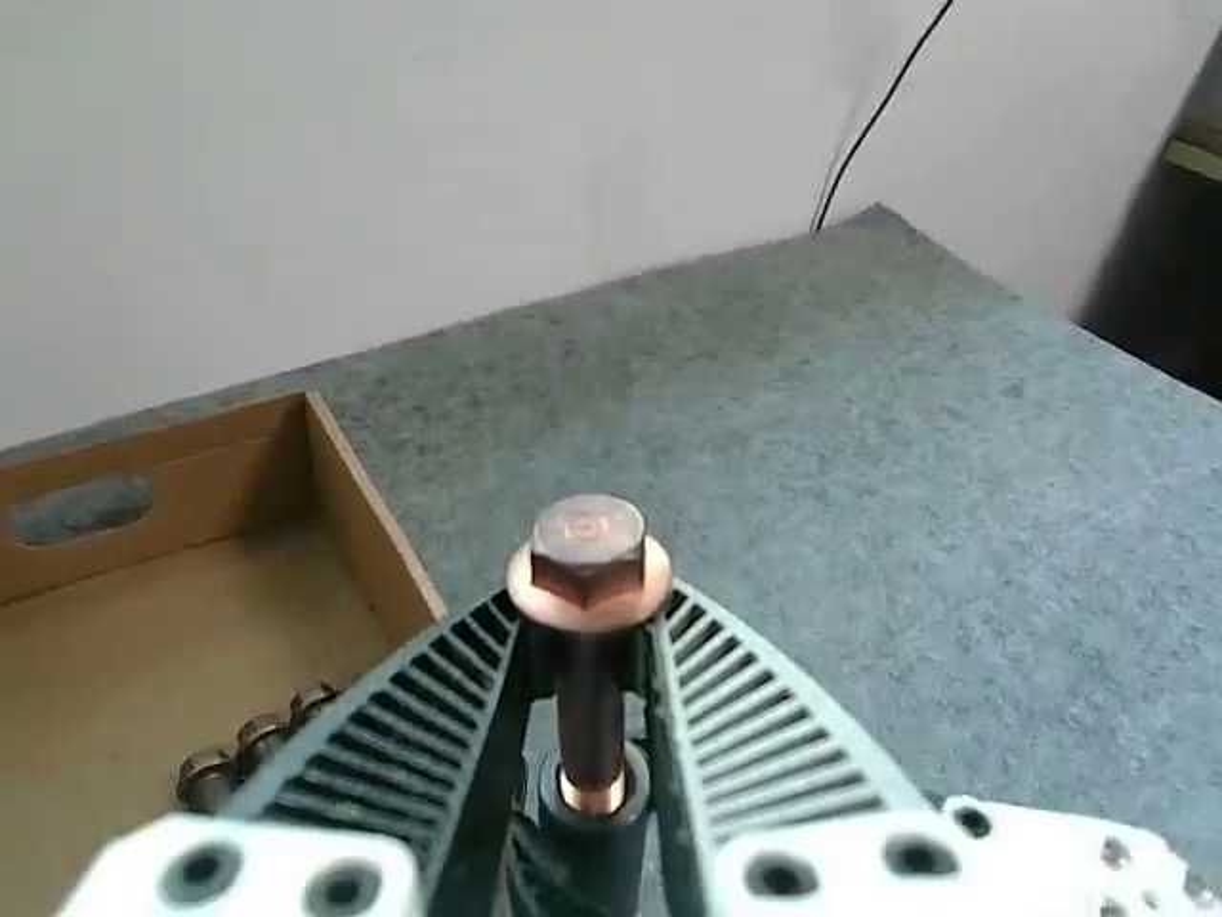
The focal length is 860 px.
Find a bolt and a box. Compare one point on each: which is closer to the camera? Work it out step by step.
Bolt: at (205, 774), depth ≈ 28.1 cm
Box: at (256, 572), depth ≈ 36.6 cm
Depths: 28.1 < 36.6
Closer to the camera: bolt
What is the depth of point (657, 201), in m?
0.571
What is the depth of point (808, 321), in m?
0.593
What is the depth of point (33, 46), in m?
0.302
